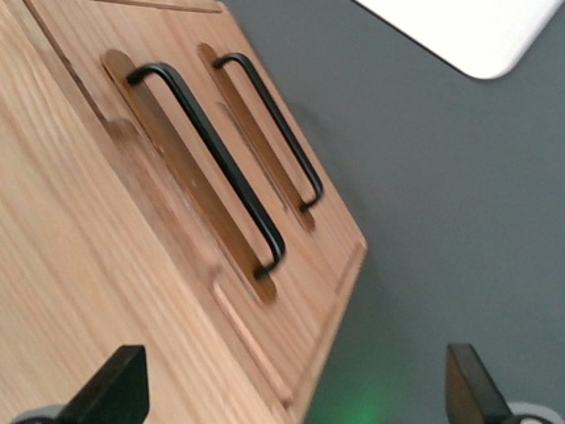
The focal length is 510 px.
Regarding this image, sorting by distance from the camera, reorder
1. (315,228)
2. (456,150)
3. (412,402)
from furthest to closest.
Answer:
(412,402) → (456,150) → (315,228)

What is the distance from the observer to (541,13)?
482 millimetres

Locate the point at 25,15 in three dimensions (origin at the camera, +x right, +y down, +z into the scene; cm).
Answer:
(-14.4, -11.1, 28.9)

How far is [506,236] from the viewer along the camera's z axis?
0.57 meters

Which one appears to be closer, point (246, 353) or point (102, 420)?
point (102, 420)

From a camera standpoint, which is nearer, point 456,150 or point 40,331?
point 40,331

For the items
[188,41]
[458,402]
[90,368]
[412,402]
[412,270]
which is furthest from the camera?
[412,402]

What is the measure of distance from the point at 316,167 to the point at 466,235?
195 mm

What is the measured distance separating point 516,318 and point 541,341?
1.71 inches

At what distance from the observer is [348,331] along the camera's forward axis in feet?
2.24

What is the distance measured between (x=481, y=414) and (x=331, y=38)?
1.682 ft

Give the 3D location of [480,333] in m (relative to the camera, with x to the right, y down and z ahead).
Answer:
(0.248, 0.153, 0.627)

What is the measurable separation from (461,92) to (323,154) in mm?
175

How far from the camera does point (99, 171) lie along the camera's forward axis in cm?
29.7

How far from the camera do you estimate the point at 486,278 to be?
1.968 ft

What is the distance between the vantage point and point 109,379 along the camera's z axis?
127 mm

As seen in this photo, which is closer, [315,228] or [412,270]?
[315,228]

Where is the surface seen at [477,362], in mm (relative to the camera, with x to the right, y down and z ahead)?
(48, 37, 122)

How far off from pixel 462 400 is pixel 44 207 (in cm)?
27.7

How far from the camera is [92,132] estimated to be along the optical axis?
294 mm

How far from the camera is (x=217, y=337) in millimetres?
312

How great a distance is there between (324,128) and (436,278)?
0.23 meters

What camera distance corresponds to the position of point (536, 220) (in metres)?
0.56
